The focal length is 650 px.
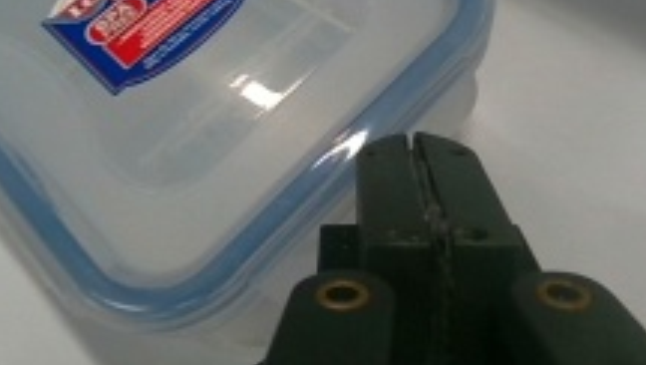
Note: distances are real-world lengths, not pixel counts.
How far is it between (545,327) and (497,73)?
115 mm

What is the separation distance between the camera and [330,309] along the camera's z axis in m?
0.07

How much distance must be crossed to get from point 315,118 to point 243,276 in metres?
0.04

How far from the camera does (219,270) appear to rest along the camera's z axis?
0.14 metres

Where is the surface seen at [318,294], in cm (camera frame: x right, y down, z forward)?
(0.0, 1.2, 7.3)

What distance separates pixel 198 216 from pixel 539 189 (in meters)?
0.08

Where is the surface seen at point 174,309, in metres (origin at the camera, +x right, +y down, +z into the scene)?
(-0.029, 0.025, 0.133)

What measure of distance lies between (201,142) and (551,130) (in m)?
0.09

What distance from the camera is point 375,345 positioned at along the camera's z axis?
0.06m

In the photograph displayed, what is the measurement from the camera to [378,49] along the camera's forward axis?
6.60 inches

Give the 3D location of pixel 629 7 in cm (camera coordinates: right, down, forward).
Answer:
(8.2, -4.7, 16.8)

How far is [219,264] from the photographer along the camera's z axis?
0.456 ft

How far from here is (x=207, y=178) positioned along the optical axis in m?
0.16

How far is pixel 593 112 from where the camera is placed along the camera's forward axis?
0.16 m

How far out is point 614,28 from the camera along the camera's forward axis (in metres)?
0.17

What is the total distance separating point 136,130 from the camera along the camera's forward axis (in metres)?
0.17
